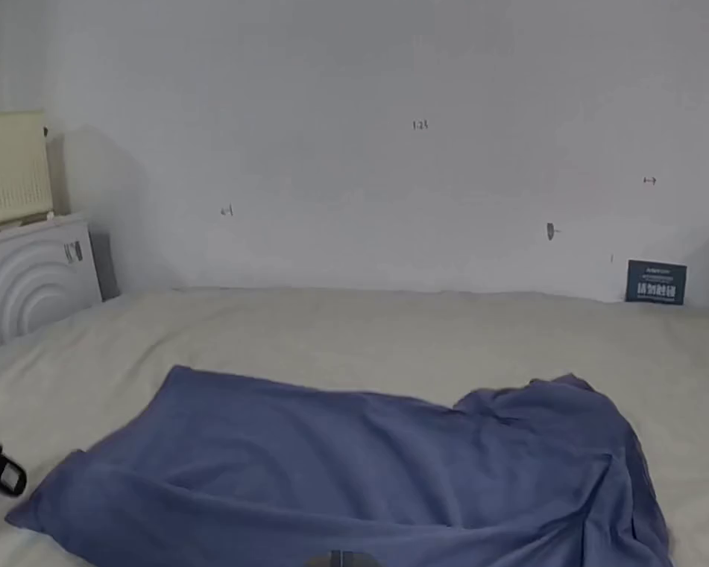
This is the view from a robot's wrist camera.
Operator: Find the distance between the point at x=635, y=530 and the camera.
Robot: 0.262m
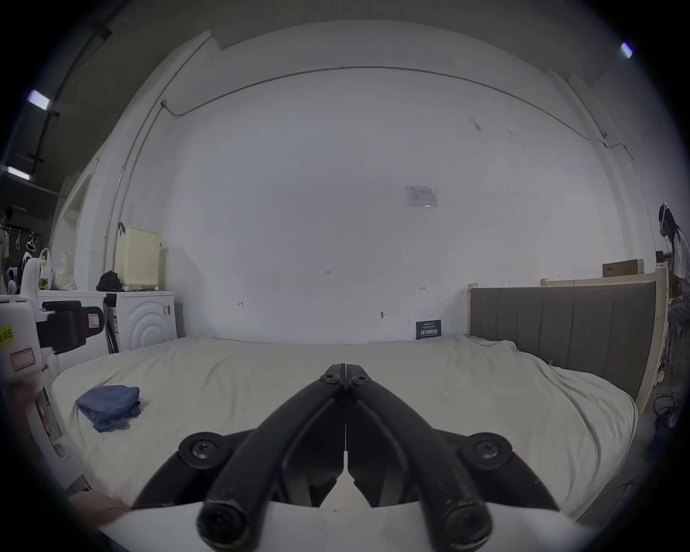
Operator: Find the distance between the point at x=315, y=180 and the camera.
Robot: 1.316m
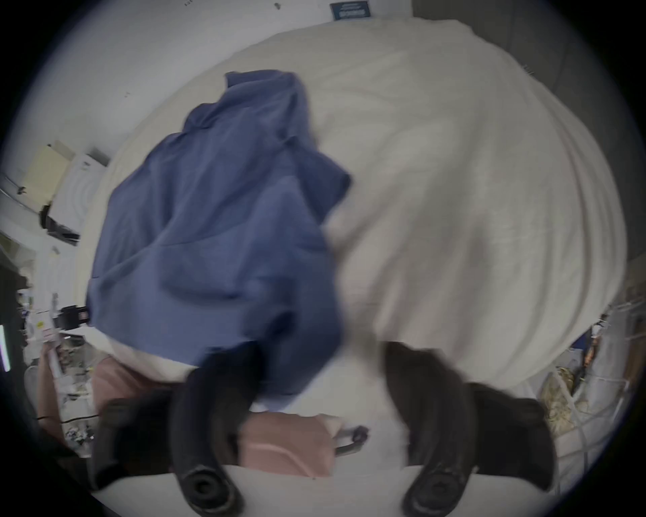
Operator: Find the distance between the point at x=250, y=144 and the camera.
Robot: 0.164m
